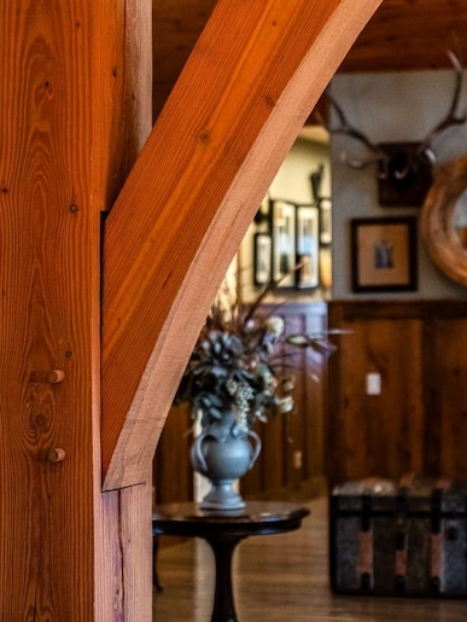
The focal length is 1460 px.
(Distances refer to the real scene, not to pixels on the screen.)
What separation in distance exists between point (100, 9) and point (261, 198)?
508 mm

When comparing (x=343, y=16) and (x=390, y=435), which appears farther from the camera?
(x=390, y=435)

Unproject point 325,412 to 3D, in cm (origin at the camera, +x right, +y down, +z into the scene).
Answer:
(72, 80, 1158)

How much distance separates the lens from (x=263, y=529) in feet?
17.6

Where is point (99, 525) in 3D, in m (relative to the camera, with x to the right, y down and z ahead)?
(-0.27, 0.44, 2.97)

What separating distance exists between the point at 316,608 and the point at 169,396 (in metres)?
4.33

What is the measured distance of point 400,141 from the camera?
26.1 ft

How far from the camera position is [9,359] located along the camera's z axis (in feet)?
9.90

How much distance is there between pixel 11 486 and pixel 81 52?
0.90 m

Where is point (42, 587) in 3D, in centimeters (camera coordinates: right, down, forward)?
(-39, 56, 298)

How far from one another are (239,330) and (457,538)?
7.58 ft

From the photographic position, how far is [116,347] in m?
2.95

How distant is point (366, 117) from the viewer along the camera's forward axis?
26.3 feet

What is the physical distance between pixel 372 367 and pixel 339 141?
1260 mm

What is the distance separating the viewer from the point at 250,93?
2.84 m

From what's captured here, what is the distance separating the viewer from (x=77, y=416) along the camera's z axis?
9.73ft

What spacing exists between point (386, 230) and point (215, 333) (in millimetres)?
2646

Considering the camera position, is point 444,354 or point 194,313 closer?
point 194,313

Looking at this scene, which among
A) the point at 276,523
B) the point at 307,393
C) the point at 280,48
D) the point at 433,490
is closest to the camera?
the point at 280,48

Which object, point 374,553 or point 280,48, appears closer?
point 280,48

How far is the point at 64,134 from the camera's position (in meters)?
2.99

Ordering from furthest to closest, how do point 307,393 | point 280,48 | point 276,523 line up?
point 307,393
point 276,523
point 280,48

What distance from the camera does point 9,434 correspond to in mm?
3023
